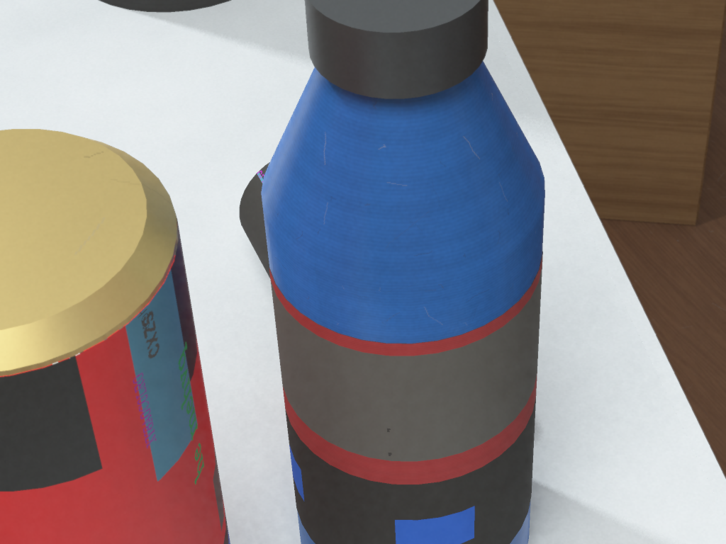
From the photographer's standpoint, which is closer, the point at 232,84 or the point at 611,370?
the point at 611,370

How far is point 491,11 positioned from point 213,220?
0.123 metres

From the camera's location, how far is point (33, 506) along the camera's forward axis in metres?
0.247

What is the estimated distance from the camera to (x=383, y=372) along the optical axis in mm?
292

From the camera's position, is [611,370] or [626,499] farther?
[611,370]

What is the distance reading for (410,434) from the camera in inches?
11.93

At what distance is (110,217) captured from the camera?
0.795 ft

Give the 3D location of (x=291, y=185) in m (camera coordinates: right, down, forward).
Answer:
(-0.012, -0.015, 0.282)

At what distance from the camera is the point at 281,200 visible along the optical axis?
0.934ft

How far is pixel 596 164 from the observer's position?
2.185 meters

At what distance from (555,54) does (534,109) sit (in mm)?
1629

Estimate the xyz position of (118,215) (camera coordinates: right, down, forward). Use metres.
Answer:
(-0.036, -0.008, 0.242)

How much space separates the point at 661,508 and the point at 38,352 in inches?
7.21

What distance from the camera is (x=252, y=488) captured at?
14.75 inches

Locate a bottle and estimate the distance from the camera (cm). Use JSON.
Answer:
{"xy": [406, 280], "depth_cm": 27.6}

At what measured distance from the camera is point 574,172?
45.0cm

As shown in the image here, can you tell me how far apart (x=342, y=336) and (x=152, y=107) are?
0.207 m
